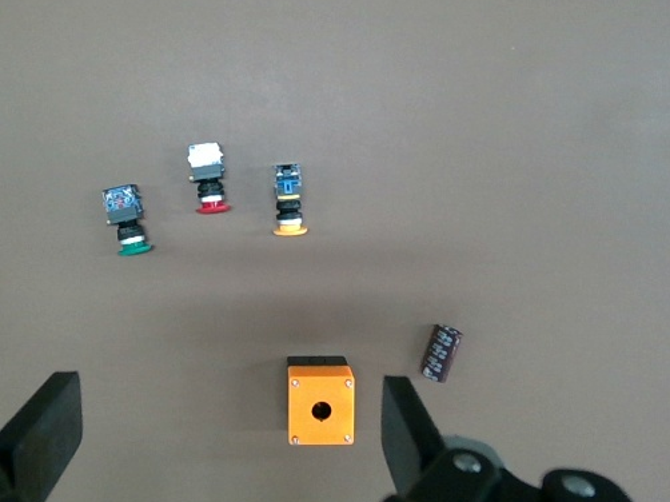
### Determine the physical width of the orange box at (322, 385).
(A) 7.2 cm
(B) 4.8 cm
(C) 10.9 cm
A

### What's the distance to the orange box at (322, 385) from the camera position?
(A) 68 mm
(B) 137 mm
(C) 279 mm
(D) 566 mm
D

